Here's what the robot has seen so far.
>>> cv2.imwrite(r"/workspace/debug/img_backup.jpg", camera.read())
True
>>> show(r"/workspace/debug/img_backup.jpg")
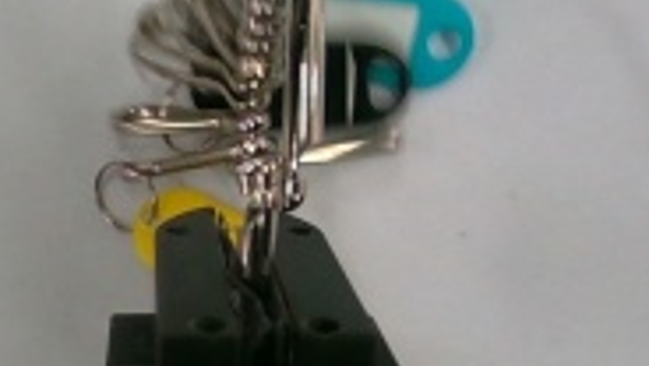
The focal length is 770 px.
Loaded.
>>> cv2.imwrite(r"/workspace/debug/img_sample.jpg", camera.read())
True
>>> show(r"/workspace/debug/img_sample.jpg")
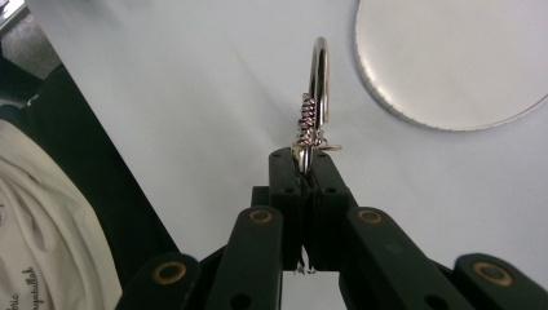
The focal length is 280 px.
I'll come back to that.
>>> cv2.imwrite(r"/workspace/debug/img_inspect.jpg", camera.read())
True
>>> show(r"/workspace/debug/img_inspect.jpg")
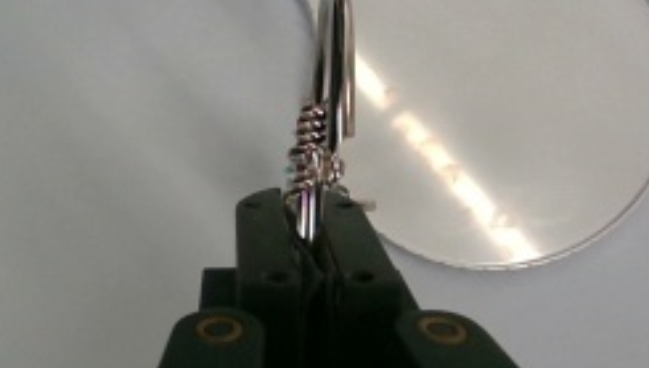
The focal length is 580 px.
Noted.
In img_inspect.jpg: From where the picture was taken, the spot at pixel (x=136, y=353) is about 29.1 cm away.
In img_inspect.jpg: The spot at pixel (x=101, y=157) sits 29.6 cm from the camera.
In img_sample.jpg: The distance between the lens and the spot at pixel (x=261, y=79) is 26.6 cm.
